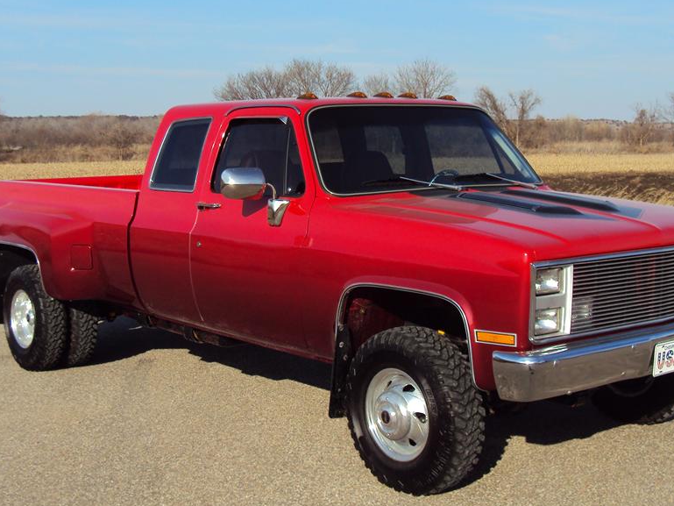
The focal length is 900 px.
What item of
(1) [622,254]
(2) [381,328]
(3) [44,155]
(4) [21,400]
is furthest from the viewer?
(3) [44,155]

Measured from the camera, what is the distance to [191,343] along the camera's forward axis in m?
7.90

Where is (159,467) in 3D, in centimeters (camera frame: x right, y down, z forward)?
(-96, 116, 492)

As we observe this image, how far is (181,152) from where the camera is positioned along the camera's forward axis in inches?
245

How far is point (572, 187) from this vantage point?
27798 mm

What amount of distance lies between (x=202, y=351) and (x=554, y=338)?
162 inches

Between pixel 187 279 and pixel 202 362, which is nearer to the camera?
pixel 187 279

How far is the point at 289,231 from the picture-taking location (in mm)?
5139

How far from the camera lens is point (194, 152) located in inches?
240

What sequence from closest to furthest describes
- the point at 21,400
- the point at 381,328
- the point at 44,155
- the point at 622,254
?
the point at 622,254 → the point at 381,328 → the point at 21,400 → the point at 44,155

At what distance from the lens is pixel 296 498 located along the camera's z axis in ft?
14.6

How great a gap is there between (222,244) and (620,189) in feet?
72.5

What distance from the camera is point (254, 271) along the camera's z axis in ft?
17.5

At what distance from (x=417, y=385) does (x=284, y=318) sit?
1.15 m

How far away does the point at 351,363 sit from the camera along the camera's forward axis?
475 cm

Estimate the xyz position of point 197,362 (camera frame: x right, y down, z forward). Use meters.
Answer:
(-1.11, 0.87, 7.22)

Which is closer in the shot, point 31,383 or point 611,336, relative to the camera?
point 611,336

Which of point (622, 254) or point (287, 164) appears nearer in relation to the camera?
point (622, 254)

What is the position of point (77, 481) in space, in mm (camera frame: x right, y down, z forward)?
(-1359, 1194, 4779)

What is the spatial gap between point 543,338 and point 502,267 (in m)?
0.38

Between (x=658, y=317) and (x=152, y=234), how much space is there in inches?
130

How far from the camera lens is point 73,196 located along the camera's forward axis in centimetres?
688

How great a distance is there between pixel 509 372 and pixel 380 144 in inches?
80.6
